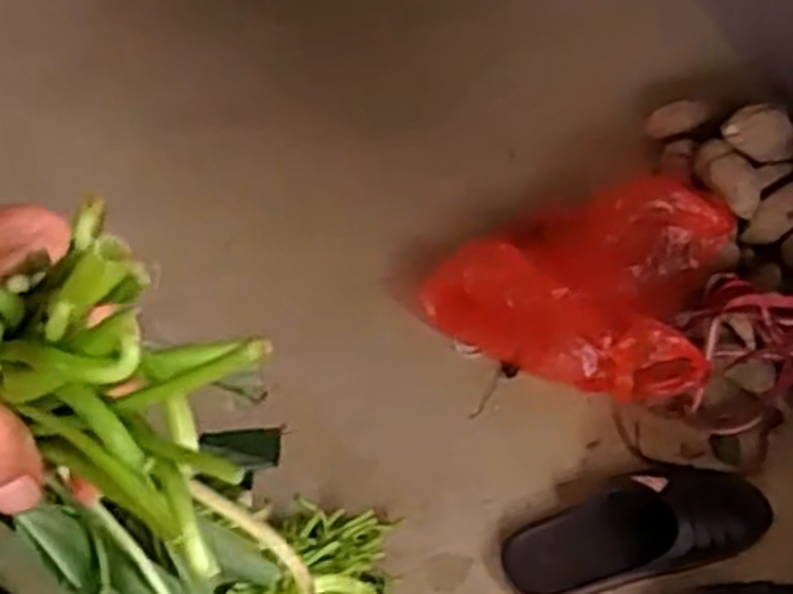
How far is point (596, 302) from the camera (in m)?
1.032
